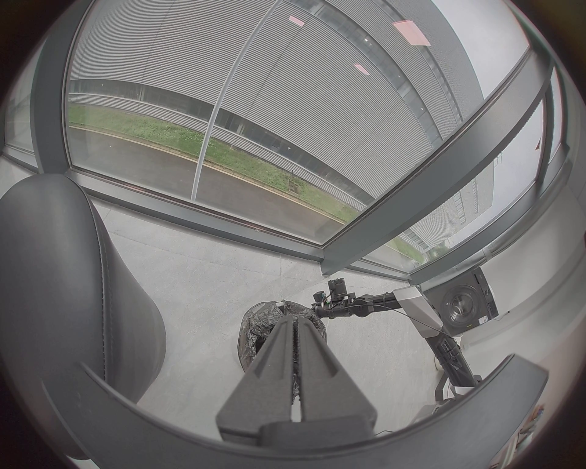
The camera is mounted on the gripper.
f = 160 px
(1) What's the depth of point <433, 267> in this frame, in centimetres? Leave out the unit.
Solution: 142.9
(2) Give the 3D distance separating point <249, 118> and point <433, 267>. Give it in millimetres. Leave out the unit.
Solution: 2140
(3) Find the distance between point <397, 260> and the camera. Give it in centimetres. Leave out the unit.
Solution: 125.7
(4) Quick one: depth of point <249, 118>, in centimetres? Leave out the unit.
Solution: 37.5
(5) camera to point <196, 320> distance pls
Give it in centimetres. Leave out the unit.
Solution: 41.8
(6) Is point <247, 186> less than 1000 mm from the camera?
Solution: Yes
